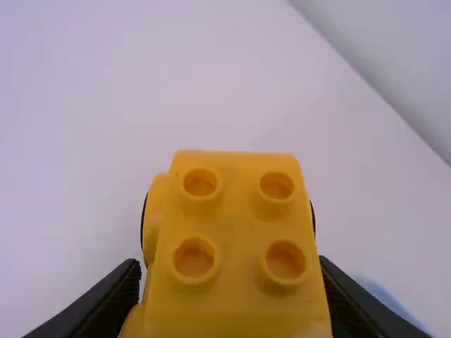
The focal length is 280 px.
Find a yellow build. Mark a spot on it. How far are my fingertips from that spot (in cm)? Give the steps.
Where the fingertips would meet: pixel (228, 273), depth: about 9.5 cm
Yellow build: pixel (230, 256), depth: about 6.3 cm
Forward = object depth - fingertip depth = 6.3 - 9.5 = -3.2 cm
Right of the fingertips: about 0.0 cm
Down from the fingertips: about -1.6 cm
Straight-line distance = sqrt(forward^2 + right^2 + down^2) = sqrt((-3.2)^2 + 0.0^2 + (-1.6)^2) = 3.6 cm
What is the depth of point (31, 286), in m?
0.16
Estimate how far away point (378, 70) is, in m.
0.31
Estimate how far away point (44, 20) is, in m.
0.20
